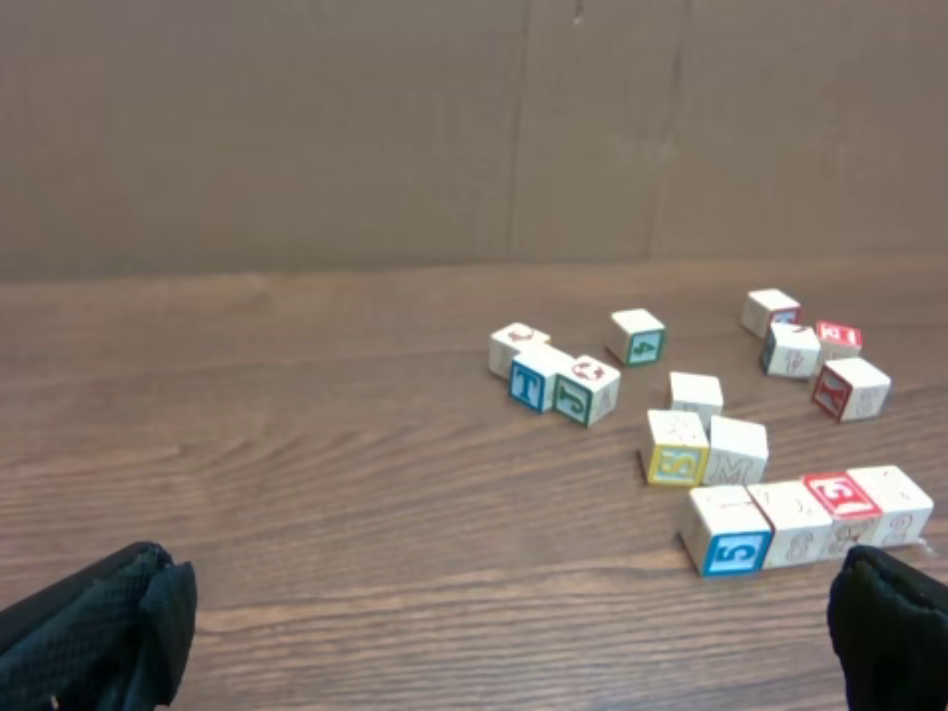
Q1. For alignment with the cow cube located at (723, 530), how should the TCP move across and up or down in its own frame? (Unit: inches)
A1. In the end effector's frame, pointing the fingers straight at the cow cube located at (723, 530) calls for a shift of 4.3 inches right and 5.2 inches down.

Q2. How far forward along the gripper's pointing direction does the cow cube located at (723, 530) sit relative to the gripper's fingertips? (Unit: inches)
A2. 6.4 inches forward.

